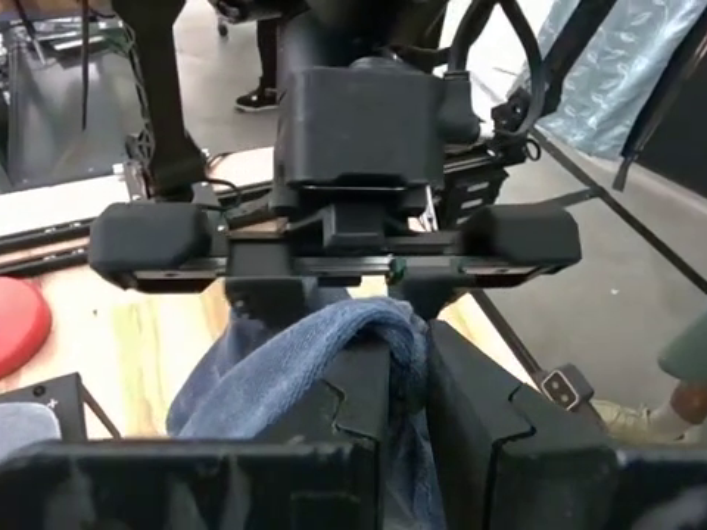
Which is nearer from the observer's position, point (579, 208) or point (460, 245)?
point (460, 245)

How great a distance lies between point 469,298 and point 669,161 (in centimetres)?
224.8

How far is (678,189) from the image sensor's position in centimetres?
237.4

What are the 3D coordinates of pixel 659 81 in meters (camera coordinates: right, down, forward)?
(1.403, -0.841, 2.140)

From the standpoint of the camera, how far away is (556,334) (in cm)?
173.7

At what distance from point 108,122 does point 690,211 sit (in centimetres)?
277.6

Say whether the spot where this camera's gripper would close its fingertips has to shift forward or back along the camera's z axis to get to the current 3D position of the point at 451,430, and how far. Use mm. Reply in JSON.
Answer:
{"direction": "back", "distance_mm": 33}

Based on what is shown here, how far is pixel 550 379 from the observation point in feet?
1.909

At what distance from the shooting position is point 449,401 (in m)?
0.076

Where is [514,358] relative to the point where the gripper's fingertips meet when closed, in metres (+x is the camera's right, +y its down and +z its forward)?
(0.204, 0.105, 0.523)

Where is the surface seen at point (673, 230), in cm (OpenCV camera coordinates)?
(151.2, -16.3, 219.9)

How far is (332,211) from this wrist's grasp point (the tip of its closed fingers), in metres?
0.083

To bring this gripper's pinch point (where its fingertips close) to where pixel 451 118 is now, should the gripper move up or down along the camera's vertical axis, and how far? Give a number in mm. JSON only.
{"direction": "up", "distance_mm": 66}

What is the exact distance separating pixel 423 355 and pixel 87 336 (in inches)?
24.39

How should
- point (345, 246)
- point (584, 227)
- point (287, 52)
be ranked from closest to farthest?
point (345, 246)
point (287, 52)
point (584, 227)

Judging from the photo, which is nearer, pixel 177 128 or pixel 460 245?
pixel 460 245

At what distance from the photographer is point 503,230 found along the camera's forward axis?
187mm

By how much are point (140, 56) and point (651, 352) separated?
1882 millimetres

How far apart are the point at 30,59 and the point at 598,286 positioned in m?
2.885

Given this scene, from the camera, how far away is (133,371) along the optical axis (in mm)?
575

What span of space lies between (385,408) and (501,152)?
904mm

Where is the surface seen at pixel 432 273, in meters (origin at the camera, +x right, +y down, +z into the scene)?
(0.031, 0.003, 0.184)

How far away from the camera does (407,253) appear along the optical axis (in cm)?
19.2

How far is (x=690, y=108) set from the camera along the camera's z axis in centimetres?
215.9

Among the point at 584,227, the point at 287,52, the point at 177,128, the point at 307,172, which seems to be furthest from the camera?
the point at 584,227

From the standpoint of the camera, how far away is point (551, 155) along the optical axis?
8.350 feet

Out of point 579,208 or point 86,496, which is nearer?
point 86,496
